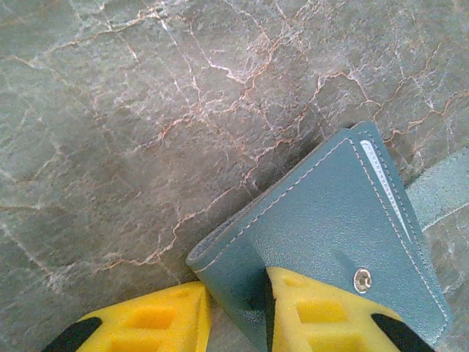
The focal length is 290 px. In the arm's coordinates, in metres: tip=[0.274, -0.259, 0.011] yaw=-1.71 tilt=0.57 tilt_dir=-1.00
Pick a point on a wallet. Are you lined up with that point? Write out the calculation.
Wallet: pixel (338, 218)
Spot straight below the gripper: (234, 283)
Offset right in the picture ≈ 0.035 m
Offset up in the picture ≈ 0.020 m
Picture right, in the arm's axes = (cos(yaw), sin(yaw)) = (cos(-1.71), sin(-1.71)) = (-0.139, -0.990)
Picture up, in the arm's axes = (-sin(yaw), cos(yaw)) = (0.990, -0.139)
Move = offset right × picture right + offset up × picture up = 0.035 × (-0.139, -0.990) + 0.020 × (0.990, -0.139) = (0.015, -0.037) m
Goal = tip + move = (0.274, -0.259) + (0.015, -0.037) = (0.289, -0.296) m
Length of the move = √(0.015² + (-0.037)²) = 0.040 m
Lined up (within 0.02 m)? 0.040 ≥ 0.02, so no
